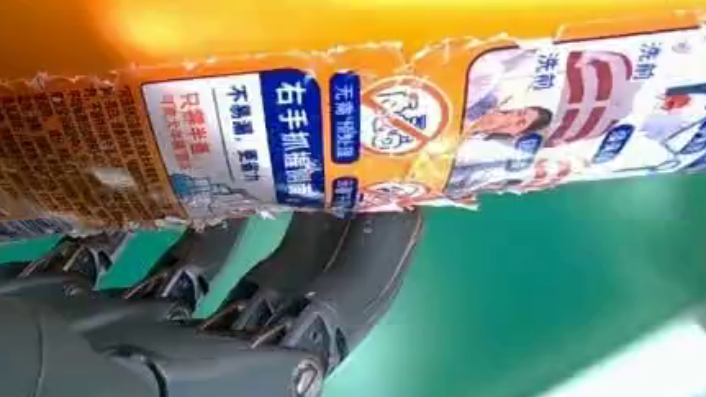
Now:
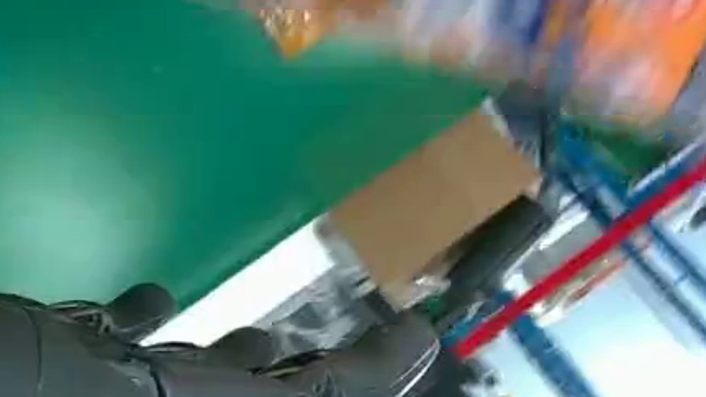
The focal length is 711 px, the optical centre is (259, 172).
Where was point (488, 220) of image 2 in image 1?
out of view
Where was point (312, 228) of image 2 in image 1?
[699, 320]
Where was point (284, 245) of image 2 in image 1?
[662, 338]
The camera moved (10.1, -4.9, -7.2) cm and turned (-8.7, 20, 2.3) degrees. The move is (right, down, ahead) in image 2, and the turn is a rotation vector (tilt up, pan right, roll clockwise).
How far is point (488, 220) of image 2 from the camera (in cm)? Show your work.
In image 1: out of view, so can't triangulate
Depth by eye ≈ 77.5 cm
